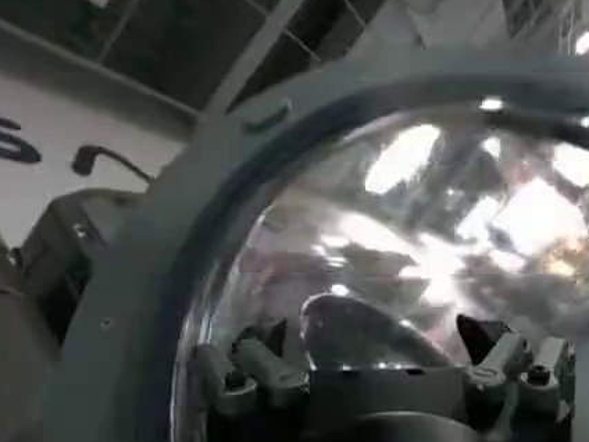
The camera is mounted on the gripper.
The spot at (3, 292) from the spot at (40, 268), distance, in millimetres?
75 millimetres
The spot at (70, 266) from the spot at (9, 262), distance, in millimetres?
53 millimetres
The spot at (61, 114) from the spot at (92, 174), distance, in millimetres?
541 millimetres
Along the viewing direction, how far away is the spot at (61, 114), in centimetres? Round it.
271 centimetres
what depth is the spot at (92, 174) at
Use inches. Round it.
95 inches
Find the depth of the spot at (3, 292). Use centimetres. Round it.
43 centimetres
